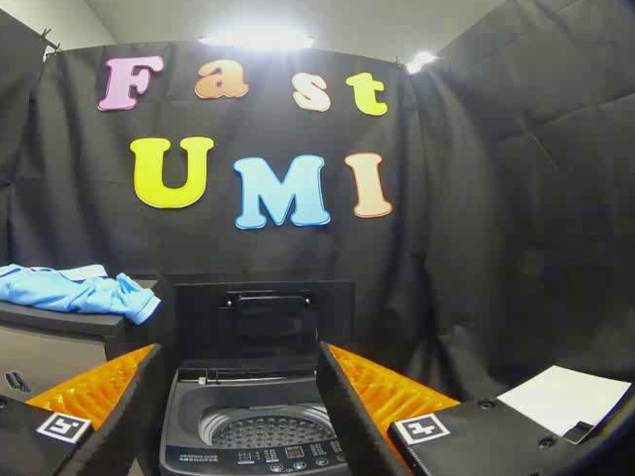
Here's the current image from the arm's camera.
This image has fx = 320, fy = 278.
**Straight-line distance, the surface at (108,266) to the surface at (459,288)? [centimeters] Answer in JSON.**
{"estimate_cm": 129.5}

**Give me the range from the camera to the surface at (142,51). [centimeters] Answer in JSON.**
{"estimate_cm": 103.4}

**At what distance from the camera does the surface at (108,266) appear? [centimeters] Answer in JSON.**
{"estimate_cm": 95.3}

**How far away does the surface at (459,288) sit from the point where this was shot? [centimeters] Answer in JSON.**
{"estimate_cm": 110.8}

**Tell me if the surface at (74,103) is farther away than the surface at (175,324). Answer in JSON.**
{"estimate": true}

